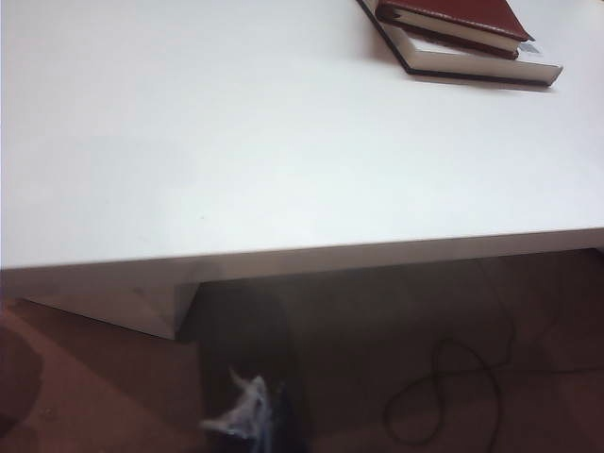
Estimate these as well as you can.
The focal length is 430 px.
In this wrist-cam shot, should you move up or down to point straight at the red book? Answer: Up in the wrist-cam view.
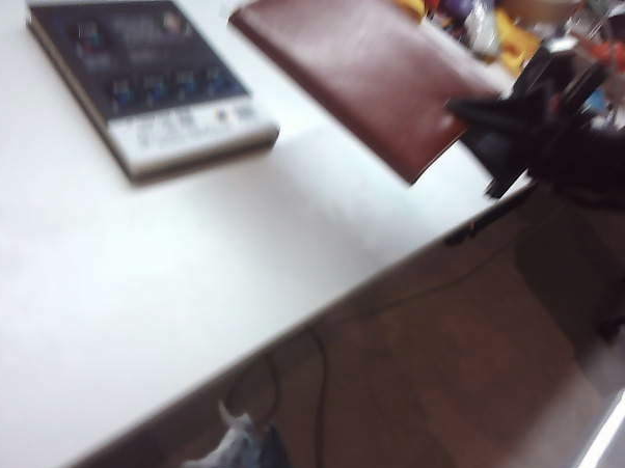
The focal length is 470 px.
In this wrist-cam shot, should you move up or down to point straight at the maroon cover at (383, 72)? Answer: Up in the wrist-cam view.
